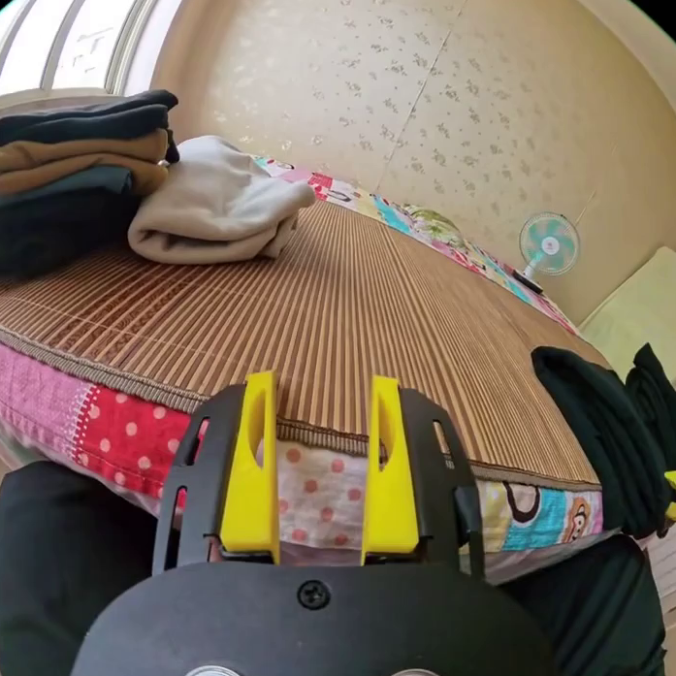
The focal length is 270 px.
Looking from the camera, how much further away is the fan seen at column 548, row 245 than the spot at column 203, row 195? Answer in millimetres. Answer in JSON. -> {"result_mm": 1101}
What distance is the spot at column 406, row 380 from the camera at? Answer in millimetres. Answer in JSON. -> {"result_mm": 294}
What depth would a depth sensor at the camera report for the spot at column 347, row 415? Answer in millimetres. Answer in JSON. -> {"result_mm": 221}
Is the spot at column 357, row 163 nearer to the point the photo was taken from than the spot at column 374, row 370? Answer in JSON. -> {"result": false}
